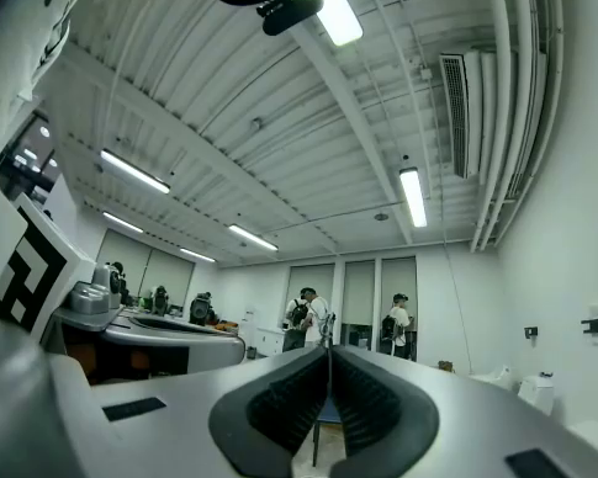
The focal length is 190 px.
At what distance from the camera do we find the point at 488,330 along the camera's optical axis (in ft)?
6.35

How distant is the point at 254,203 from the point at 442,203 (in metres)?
3.19

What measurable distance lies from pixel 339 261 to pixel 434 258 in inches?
88.57

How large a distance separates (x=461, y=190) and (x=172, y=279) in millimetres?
8187

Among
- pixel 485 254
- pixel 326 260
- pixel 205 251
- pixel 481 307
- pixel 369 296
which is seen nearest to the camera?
pixel 481 307

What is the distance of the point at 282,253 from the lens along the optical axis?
5.52 m

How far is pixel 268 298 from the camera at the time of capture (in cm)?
531.5

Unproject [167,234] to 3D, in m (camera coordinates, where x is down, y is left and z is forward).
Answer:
(-0.192, 4.203, 5.529)

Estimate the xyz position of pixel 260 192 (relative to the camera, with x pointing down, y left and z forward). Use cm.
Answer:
(-71.8, 60.0, 292.0)

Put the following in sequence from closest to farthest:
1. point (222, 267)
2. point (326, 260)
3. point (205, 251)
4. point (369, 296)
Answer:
point (369, 296)
point (326, 260)
point (205, 251)
point (222, 267)

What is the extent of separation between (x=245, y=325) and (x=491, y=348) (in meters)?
5.83

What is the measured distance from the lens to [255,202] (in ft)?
11.28

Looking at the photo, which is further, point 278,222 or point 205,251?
point 205,251

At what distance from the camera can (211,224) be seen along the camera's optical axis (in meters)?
4.44

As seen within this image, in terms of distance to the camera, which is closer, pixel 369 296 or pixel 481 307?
pixel 481 307

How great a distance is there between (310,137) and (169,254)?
252.33 inches

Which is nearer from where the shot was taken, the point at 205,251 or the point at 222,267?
the point at 205,251

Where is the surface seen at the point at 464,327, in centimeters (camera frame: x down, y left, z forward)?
(151.9, -283.0, 226.9)

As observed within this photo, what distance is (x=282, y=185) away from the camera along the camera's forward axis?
9.502 feet

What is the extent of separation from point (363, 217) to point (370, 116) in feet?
6.29

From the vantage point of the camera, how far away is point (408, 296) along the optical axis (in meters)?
3.25

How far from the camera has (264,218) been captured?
3907 mm

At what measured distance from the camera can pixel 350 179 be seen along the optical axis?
8.157 feet
